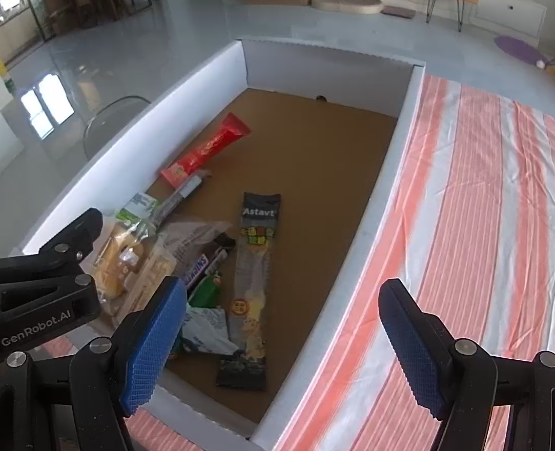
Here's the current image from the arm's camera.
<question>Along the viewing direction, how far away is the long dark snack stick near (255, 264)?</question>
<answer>Maybe 313 mm.</answer>
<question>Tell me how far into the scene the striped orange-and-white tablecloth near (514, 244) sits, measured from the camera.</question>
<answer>Somewhere near 303 mm.</answer>
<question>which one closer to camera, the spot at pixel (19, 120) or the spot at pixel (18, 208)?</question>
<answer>The nearer one is the spot at pixel (18, 208).</answer>
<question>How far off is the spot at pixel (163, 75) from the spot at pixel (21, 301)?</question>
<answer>I'd say 2131 mm.</answer>
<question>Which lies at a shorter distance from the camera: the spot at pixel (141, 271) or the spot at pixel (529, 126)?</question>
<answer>Closer: the spot at pixel (141, 271)</answer>
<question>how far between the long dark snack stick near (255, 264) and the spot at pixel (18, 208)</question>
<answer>It comes to 1800 mm.</answer>
